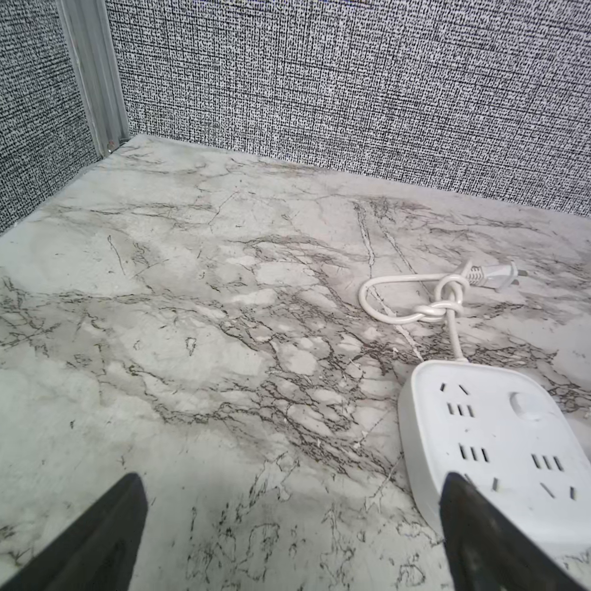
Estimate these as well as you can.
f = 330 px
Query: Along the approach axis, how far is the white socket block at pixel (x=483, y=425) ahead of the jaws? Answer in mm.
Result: Approximately 84 millimetres
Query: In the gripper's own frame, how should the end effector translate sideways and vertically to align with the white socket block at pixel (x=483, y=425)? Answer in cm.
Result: Right: 11.8 centimetres, down: 6.3 centimetres
